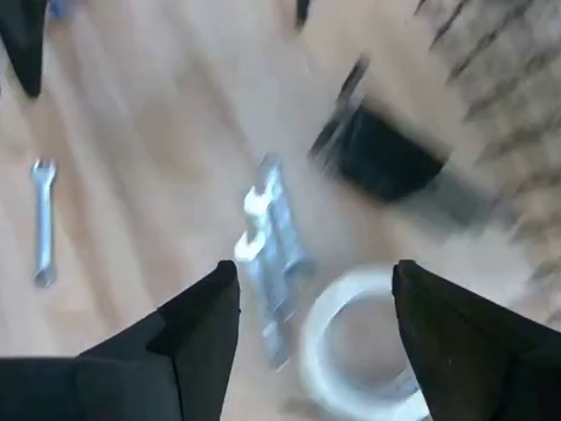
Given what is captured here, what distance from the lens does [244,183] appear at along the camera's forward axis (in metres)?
0.331

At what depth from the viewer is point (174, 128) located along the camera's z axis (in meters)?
0.338

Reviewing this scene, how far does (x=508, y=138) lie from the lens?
1.091 feet

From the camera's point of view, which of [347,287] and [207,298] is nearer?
[207,298]

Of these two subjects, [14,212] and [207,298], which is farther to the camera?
[14,212]

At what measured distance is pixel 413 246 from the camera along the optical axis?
12.68 inches

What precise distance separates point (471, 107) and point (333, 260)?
7.30 inches

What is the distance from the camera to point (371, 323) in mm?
314

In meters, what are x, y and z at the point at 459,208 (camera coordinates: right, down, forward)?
(0.154, -0.001, 0.323)

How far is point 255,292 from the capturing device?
12.53 inches

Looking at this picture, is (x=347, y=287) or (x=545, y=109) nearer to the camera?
(x=347, y=287)

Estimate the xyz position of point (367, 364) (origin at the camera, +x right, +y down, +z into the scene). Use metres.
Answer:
(0.072, 0.127, 0.310)

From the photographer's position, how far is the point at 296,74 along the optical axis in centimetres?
34.2

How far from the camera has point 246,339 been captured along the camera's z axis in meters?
0.314

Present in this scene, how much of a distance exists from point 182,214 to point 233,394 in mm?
156

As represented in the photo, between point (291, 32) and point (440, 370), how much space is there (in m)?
0.334

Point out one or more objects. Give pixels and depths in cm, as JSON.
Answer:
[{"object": "white tape roll", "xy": [351, 339], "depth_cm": 31.3}]

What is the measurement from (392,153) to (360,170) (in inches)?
1.16
